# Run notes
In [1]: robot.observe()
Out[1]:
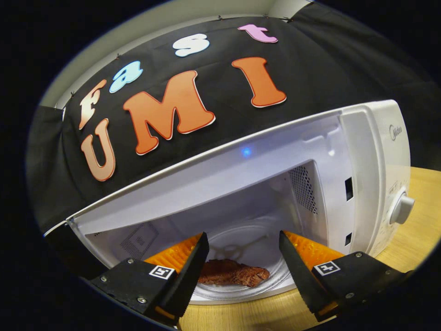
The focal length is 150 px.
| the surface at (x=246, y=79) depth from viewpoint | 48.1 centimeters |
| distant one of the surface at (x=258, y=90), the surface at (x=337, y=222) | the surface at (x=258, y=90) |
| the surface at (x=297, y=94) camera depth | 47.4 centimeters |
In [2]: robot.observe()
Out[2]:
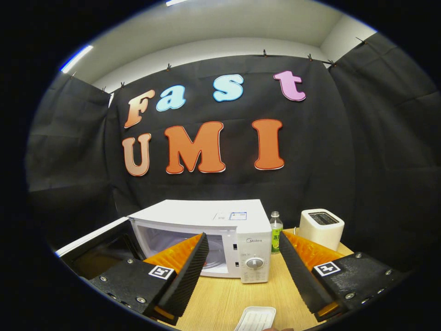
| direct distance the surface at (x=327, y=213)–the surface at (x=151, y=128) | 105.4 centimeters |
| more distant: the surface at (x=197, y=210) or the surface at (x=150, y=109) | the surface at (x=150, y=109) |
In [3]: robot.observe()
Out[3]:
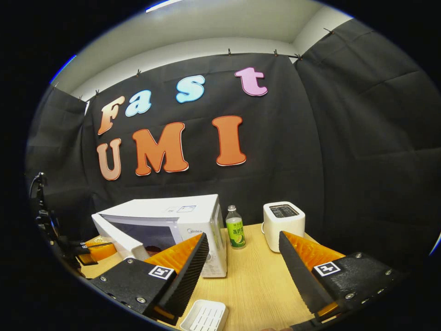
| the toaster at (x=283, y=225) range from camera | 36.8 centimeters |
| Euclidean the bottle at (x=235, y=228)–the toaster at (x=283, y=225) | 16.5 centimeters |
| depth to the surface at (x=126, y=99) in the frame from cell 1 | 51.1 centimeters |
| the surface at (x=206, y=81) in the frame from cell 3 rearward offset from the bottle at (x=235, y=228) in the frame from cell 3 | 32.4 centimeters |
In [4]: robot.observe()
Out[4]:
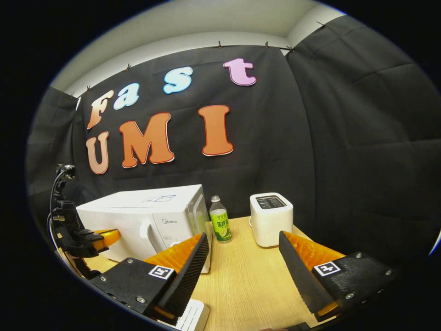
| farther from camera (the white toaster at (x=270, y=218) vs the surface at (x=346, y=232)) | the surface at (x=346, y=232) |
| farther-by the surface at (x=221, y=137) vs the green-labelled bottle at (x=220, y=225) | 27.7 centimeters |
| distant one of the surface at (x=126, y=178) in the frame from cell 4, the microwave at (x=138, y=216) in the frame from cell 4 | the surface at (x=126, y=178) in the frame from cell 4 |
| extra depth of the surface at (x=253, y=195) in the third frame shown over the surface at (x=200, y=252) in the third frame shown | 62.0 centimeters |
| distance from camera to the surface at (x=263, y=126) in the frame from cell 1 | 49.3 centimeters |
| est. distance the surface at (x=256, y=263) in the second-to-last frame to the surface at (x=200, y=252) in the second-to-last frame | 37.2 centimeters |
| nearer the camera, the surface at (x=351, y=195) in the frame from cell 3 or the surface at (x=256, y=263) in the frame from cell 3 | the surface at (x=256, y=263) in the frame from cell 3 |
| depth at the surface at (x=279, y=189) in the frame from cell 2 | 68.3 centimeters |
